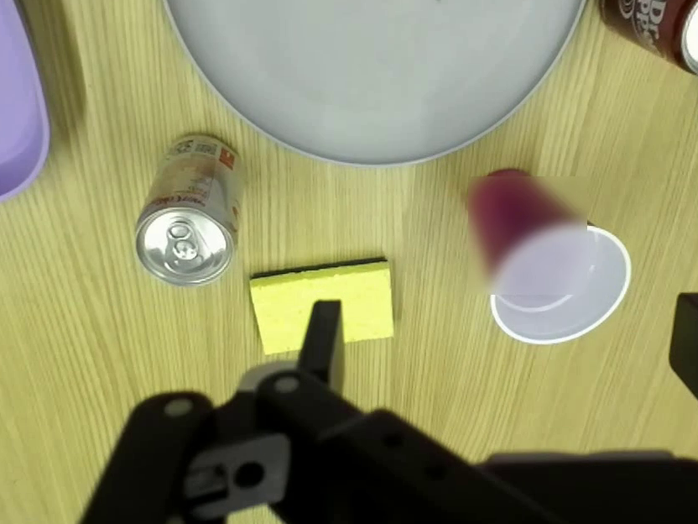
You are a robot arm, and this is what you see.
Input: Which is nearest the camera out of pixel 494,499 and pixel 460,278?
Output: Pixel 494,499.
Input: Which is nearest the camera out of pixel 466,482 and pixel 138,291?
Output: Pixel 466,482.
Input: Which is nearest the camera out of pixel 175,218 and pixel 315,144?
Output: Pixel 175,218.
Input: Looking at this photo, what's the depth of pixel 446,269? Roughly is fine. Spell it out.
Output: Fifty-one centimetres.
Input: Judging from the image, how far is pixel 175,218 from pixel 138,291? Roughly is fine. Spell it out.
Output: Seventeen centimetres.
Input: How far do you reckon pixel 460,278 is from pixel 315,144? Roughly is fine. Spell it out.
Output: Seventeen centimetres.
